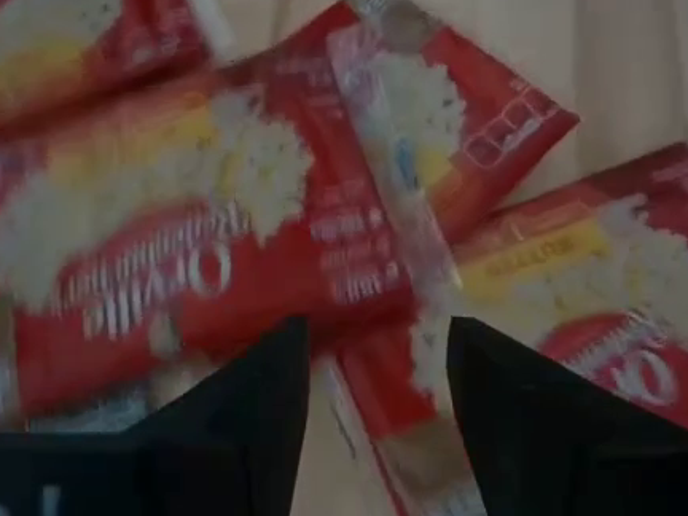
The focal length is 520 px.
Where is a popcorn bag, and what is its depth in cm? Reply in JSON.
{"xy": [457, 125], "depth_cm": 19.2}
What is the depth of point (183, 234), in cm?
16.9
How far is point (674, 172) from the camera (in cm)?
20.0
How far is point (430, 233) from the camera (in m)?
0.183
